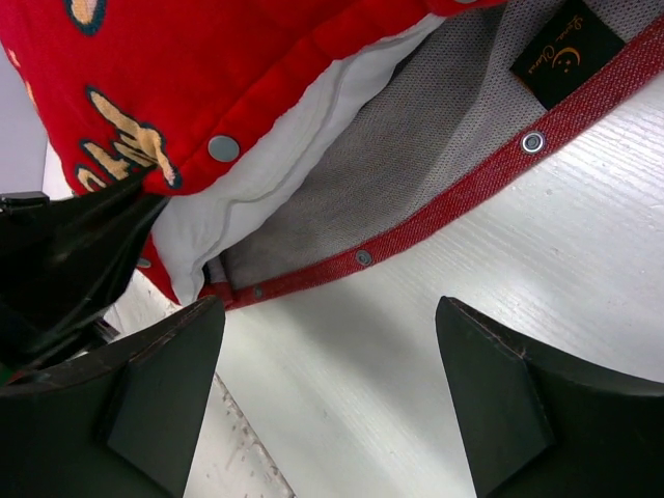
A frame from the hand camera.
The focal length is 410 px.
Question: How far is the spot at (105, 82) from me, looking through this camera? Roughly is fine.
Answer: The estimated depth of the spot at (105, 82) from the camera is 181 millimetres.

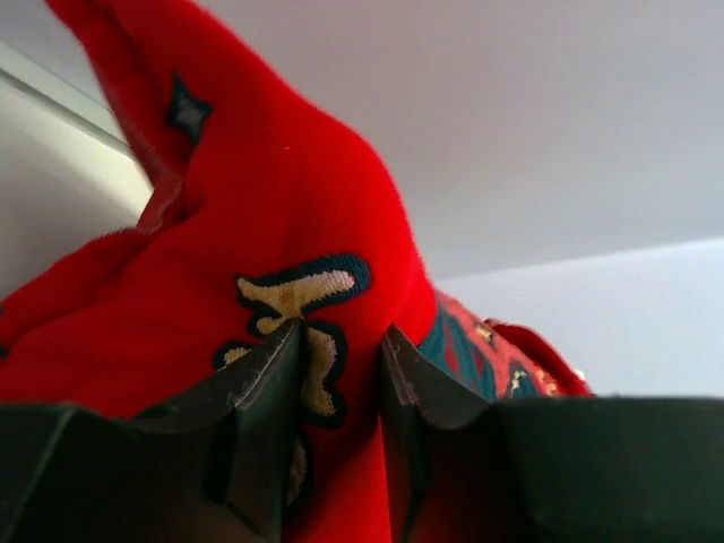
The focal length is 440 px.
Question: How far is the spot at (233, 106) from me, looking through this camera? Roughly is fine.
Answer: The estimated depth of the spot at (233, 106) from the camera is 125 millimetres.

